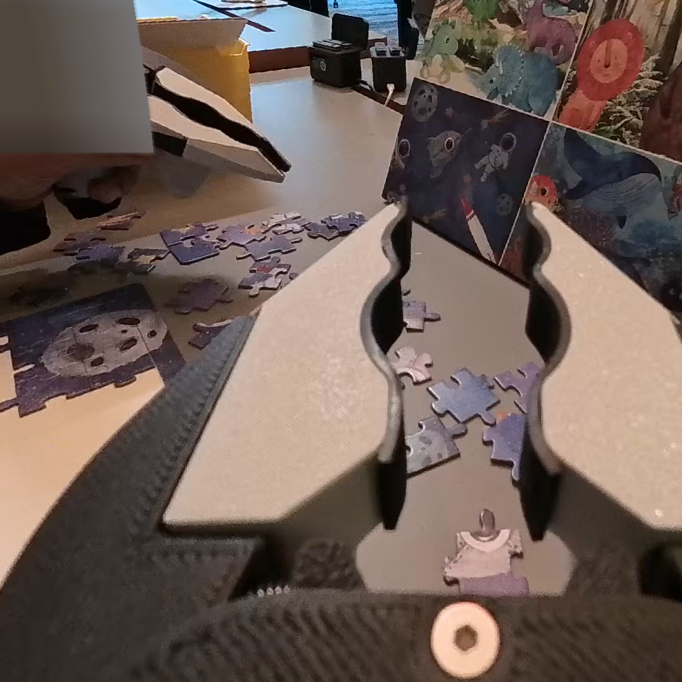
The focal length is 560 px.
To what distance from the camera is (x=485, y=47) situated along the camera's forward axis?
374 mm

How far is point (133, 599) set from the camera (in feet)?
0.221

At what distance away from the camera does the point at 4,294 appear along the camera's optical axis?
431 mm

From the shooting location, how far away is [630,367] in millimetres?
77

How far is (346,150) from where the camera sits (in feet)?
1.961

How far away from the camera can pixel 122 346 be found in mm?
370

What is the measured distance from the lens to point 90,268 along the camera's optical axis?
447mm

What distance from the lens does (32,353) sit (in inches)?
14.76

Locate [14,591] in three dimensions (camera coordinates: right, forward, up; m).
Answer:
(-0.031, 0.071, -0.024)

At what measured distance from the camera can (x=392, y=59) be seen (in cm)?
73.0

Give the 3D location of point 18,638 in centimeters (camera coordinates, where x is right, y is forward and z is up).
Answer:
(-2.8, 6.7, -2.7)

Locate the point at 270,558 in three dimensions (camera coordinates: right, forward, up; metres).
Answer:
(-0.006, 0.071, -0.023)
